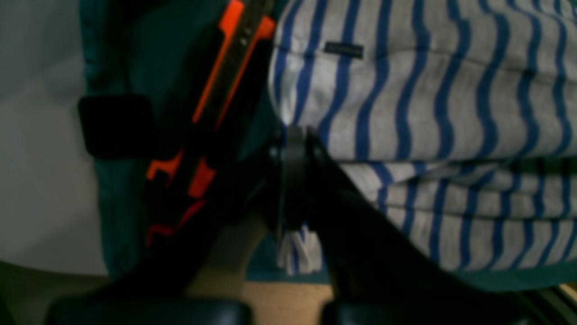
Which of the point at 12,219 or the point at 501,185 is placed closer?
the point at 501,185

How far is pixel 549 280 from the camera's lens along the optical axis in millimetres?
171

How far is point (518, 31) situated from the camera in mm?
139

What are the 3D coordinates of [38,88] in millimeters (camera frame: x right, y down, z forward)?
(-194, -58, 183)

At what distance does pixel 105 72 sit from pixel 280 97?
12.9 cm

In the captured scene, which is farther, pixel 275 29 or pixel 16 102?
pixel 16 102

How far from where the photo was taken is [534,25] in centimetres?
14.0

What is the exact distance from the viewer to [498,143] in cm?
14.6

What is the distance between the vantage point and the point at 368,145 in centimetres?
14.9

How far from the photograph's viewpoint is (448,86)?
5.86 inches

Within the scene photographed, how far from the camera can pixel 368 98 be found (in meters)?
0.15

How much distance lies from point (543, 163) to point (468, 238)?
0.223ft

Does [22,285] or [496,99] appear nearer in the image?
[496,99]

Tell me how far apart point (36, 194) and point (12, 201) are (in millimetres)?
26

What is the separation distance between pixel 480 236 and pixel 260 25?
0.649 feet

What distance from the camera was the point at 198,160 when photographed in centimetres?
16.1

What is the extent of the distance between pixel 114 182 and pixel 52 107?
7.4cm

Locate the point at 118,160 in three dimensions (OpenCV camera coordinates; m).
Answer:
(-0.132, -0.003, 0.184)

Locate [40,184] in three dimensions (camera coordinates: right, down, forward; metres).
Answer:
(-0.206, 0.016, 0.197)

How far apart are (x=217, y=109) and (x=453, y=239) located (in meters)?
0.18

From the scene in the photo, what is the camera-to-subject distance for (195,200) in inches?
6.63
